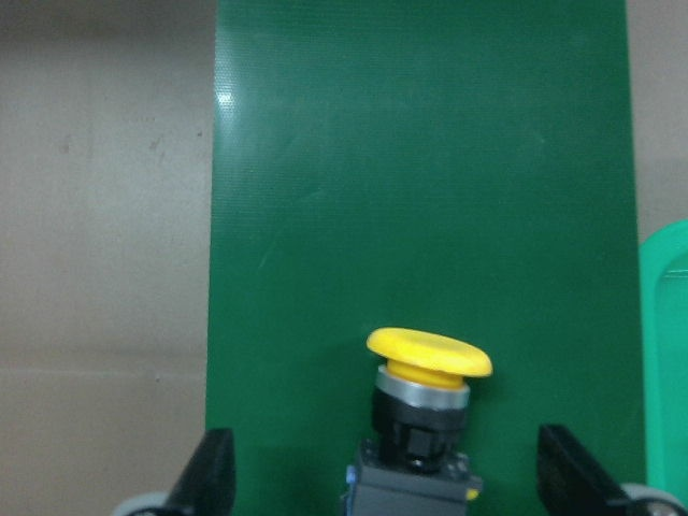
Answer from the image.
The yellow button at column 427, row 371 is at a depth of 147 mm.
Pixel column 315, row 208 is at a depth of 172 mm.
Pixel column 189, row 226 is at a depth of 247 mm.
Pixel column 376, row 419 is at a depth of 151 mm.
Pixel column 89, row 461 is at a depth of 238 mm.
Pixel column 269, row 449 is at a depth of 166 mm.
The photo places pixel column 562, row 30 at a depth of 176 mm.
